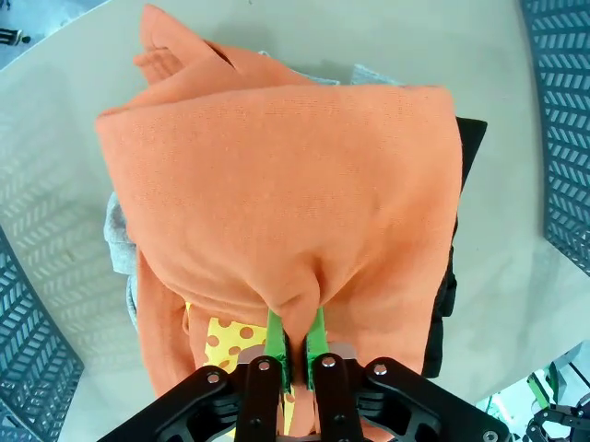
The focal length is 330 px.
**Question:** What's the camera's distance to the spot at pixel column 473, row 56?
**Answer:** 0.226 m

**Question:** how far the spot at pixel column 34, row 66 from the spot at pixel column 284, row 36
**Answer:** 0.214 m

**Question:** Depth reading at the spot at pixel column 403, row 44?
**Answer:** 0.221 m

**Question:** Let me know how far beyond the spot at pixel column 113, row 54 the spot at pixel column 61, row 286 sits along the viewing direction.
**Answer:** 0.069 m

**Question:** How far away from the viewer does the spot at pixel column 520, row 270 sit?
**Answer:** 0.313 m

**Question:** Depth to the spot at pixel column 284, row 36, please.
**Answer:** 0.214 m

